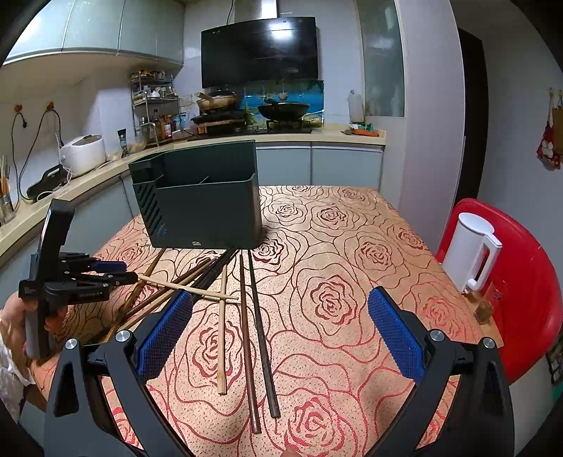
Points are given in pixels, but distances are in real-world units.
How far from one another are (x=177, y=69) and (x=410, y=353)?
6.645 feet

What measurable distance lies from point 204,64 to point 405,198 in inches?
62.29

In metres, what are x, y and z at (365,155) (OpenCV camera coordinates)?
(0.442, -0.386, 1.012)

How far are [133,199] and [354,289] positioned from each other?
3.294 feet

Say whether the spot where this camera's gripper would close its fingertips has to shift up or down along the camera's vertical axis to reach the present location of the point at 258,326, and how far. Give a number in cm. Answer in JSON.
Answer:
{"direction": "down", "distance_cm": 6.5}

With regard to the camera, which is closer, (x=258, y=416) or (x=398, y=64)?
(x=258, y=416)

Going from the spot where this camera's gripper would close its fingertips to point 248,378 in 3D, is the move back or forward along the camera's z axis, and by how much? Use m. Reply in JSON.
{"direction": "forward", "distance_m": 0.030}

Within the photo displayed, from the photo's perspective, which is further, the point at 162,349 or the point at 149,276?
the point at 149,276

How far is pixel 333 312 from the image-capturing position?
0.752ft

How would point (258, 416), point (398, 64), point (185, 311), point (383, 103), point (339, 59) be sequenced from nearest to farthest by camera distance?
point (185, 311)
point (258, 416)
point (398, 64)
point (383, 103)
point (339, 59)

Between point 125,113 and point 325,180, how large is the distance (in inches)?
54.43

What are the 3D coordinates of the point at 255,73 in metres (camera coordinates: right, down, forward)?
(-0.167, -1.087, 1.211)

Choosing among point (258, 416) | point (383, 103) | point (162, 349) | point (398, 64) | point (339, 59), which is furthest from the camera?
point (339, 59)

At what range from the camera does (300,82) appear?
130.6 cm

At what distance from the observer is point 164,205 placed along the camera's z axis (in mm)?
313

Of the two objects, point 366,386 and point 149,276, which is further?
point 149,276

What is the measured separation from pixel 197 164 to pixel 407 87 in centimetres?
82.7

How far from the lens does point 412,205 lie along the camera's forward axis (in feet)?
2.721

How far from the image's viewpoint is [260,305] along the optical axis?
245mm

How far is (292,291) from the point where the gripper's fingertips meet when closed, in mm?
141

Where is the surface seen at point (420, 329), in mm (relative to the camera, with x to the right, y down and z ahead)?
(58, 41, 69)

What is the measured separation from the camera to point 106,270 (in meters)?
0.230

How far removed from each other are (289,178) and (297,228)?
0.784 m

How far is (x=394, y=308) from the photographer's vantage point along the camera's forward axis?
0.086 meters

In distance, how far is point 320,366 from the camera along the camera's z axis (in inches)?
6.78

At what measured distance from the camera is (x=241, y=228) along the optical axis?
328mm

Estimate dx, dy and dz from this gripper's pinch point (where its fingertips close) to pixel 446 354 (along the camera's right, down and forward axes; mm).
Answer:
(59, 8, -79)
